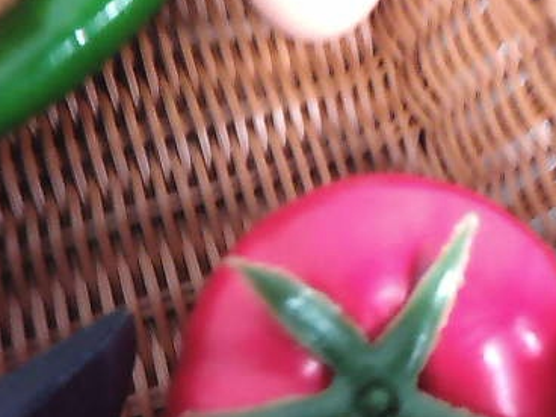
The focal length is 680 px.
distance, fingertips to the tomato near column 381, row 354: 1.4 cm.
